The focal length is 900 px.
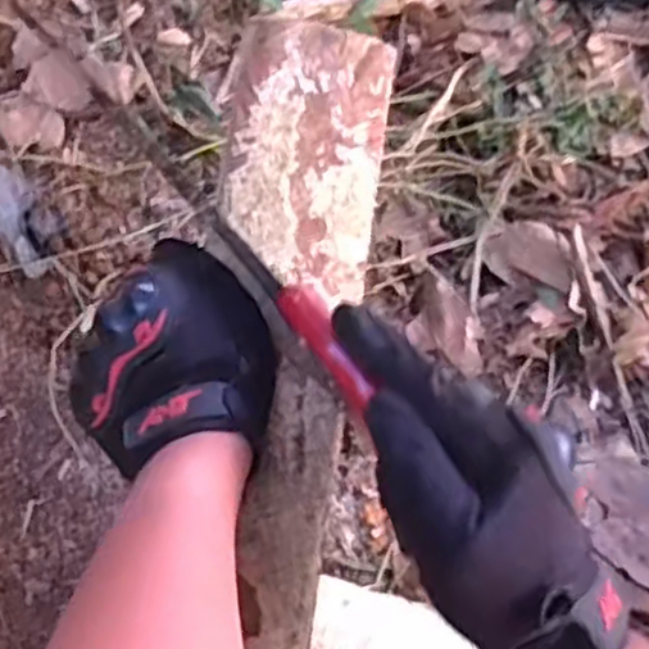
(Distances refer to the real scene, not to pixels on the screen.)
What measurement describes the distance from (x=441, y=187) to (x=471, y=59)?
102mm

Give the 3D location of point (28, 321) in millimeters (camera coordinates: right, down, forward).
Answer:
(-190, -2, 574)

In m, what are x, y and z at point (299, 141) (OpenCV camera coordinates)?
(-0.015, -0.100, 0.516)

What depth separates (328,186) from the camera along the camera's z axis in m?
0.514

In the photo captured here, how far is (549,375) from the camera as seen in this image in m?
0.643

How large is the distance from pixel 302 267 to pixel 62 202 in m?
0.210

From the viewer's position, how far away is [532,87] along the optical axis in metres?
0.738

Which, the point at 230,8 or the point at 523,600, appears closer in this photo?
the point at 523,600

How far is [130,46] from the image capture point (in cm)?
65.2

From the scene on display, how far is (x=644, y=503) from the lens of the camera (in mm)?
600

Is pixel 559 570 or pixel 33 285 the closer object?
pixel 559 570

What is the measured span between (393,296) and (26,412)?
0.874 ft

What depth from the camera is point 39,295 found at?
0.582 m

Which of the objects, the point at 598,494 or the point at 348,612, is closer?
the point at 348,612

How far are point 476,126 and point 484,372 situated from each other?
197mm

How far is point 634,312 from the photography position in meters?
0.678

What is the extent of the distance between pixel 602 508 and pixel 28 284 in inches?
15.89

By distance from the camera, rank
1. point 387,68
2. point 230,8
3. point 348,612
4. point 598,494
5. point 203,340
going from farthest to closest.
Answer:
point 230,8 > point 598,494 > point 387,68 > point 348,612 > point 203,340

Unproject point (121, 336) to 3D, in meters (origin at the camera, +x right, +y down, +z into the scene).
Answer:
(-0.100, 0.006, 0.439)

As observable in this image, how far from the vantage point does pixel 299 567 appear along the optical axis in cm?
45.2

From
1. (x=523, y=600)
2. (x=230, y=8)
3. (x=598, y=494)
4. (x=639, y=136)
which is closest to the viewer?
(x=523, y=600)

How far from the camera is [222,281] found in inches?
18.38

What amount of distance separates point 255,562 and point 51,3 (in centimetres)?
43.5
